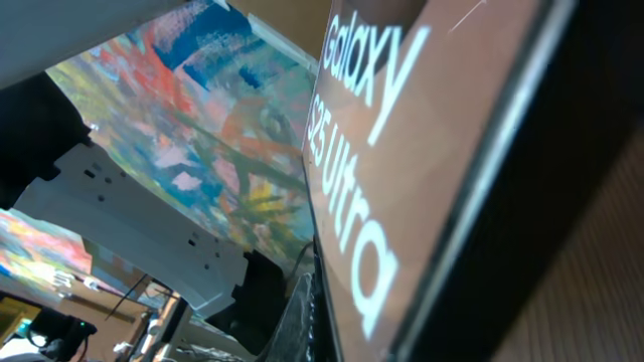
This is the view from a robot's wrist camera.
What's farther from the viewpoint: point (578,327) or point (31,200)? Point (31,200)
What's the camera depth reading for point (621,314)? Approx. 7.7 inches
Estimate the distance that separates point (243,84) and point (622,325). Approx. 33.9 inches
Could you check which is nearer to the camera, point (129,135) or point (336,289)? Point (336,289)
Please compute the straight-line distance between point (336,289) and point (621,314). Approx. 8.7 inches
